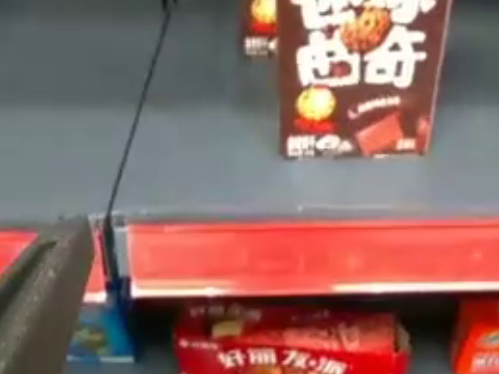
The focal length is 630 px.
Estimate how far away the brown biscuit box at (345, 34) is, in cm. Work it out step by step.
Physical size: about 9.1 cm
Edges: (280, 34), (446, 34)
Size in pixels = 446 - 280 = 166 px
Distance = focal length * physical size / size in pixels = 630 * 9.1 / 166 = 34.5 cm
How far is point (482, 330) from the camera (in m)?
0.731
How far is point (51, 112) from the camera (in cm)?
42.5
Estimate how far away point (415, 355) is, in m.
0.791
